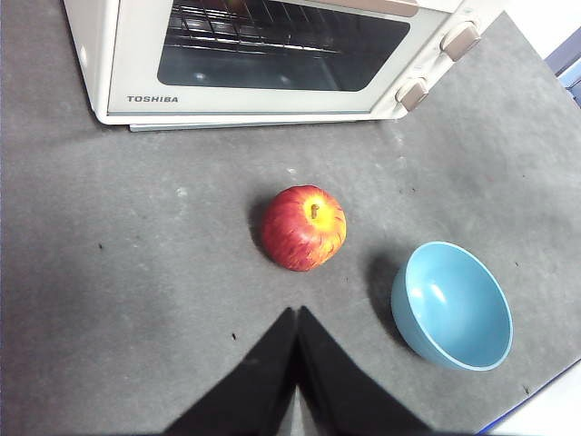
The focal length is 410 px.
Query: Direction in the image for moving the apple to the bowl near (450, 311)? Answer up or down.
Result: down
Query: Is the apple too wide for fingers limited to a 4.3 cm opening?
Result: yes
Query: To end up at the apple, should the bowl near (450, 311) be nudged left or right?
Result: left
